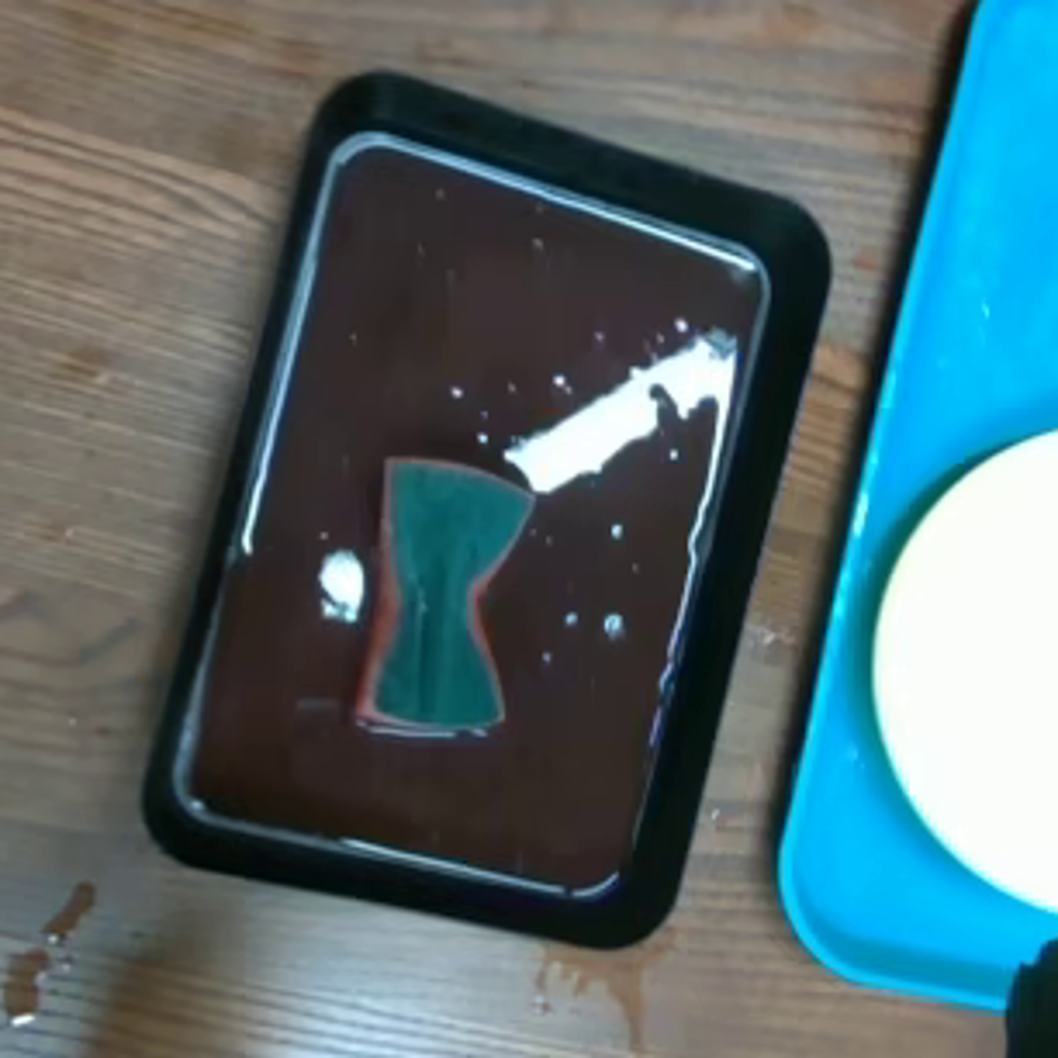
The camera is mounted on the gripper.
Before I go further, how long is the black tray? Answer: ~28.3 centimetres
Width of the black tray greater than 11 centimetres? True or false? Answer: true
